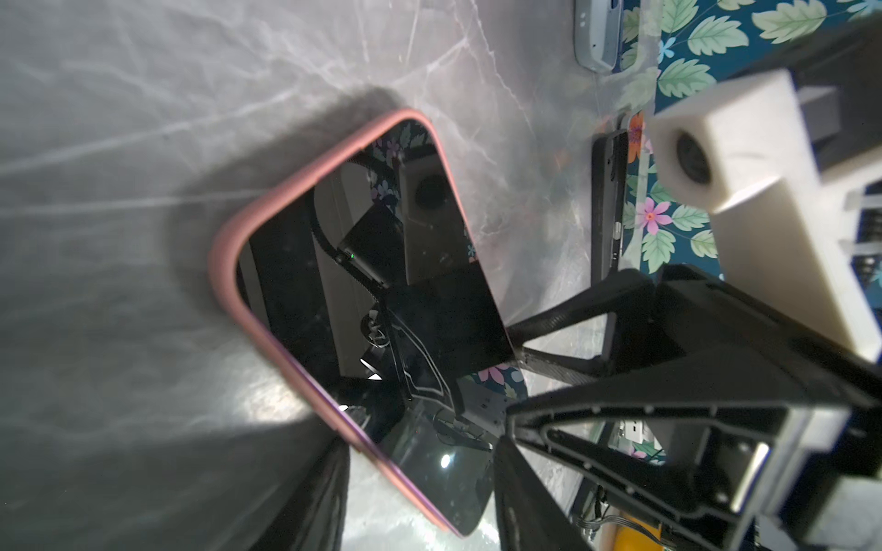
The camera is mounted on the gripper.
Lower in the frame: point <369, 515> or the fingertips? point <369, 515>
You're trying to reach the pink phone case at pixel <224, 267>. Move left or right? left
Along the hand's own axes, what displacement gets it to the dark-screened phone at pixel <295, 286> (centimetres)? left by 3 centimetres, up by 5 centimetres, forward by 1 centimetre
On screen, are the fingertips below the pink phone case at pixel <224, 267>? yes
